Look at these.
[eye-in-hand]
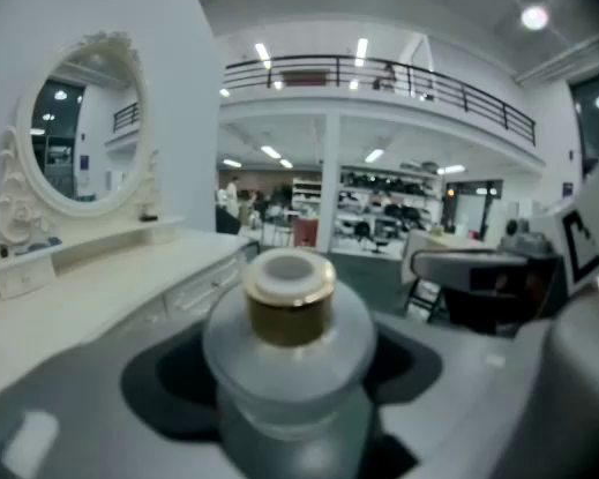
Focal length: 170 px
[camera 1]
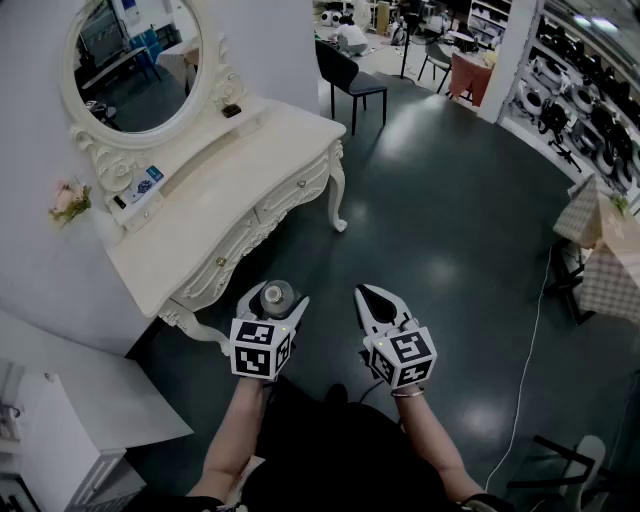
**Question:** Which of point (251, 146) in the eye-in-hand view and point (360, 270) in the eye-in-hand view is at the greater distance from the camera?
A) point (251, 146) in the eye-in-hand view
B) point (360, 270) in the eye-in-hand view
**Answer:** A) point (251, 146) in the eye-in-hand view

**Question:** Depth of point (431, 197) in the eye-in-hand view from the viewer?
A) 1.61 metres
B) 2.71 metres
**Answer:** B) 2.71 metres

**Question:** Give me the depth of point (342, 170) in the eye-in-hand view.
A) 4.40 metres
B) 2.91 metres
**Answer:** B) 2.91 metres

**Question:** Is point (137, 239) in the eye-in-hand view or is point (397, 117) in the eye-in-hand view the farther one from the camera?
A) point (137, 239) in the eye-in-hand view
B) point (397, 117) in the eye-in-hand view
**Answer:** B) point (397, 117) in the eye-in-hand view

